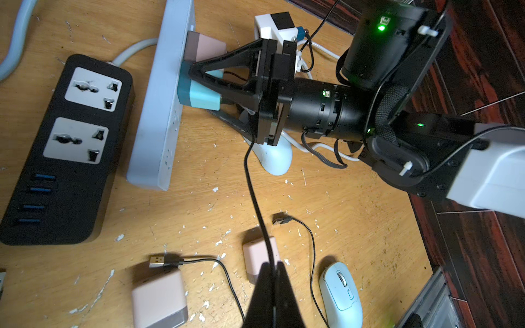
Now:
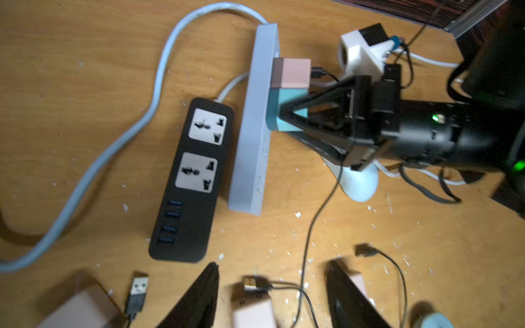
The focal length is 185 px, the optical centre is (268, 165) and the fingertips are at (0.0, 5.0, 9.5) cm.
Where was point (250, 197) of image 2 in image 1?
[156, 170]
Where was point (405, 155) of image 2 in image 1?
[305, 125]
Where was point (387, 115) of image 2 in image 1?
[283, 82]
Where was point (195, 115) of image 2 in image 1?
[76, 74]
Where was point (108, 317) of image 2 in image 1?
out of view
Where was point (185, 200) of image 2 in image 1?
[59, 173]
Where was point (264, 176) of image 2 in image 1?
[174, 150]
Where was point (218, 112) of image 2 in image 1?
[109, 75]
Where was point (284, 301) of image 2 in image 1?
[199, 274]
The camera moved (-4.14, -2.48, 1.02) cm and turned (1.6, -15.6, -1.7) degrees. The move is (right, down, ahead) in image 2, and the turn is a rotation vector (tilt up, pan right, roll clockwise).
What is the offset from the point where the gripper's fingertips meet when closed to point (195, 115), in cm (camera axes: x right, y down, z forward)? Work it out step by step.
Same point in image 1: (76, 74)
Lens distortion: small
Without the rotation = (76, 74) rotated by (-1.6, 15.6, 1.7) degrees = (163, 93)
Parallax in x = 163 - 195 = -32 px
Pixels from centre = 163 - 268 = -105 px
Depth = (focal length * move right - pixels from centre * move ahead) / parallax = (185 * (-4.14) - (-105) * 1.02) / (-32) = (-765.9 - (-107.1)) / (-32) = -658.8 / (-32) = 20.6 cm
Right of the camera ~ -8.2 cm
Down from the camera ~ -5.3 cm
From the fingertips = (right, down, depth) - fingertips = (-8.2, -5.3, 20.6) - (0.0, 5.0, 9.5) = (-8.2, -10.3, 11.1) cm
Between the fingers? no
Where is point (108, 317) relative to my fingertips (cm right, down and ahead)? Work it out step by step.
Same point in image 1: out of view, so can't triangulate
Depth ~ 15.0 cm
Right of the camera ~ -13.2 cm
Down from the camera ~ 11.6 cm
From the fingertips = (right, down, depth) - fingertips = (-13.2, 11.6, 15.0) - (0.0, 5.0, 9.5) = (-13.2, 6.6, 5.5) cm
Between the fingers? no
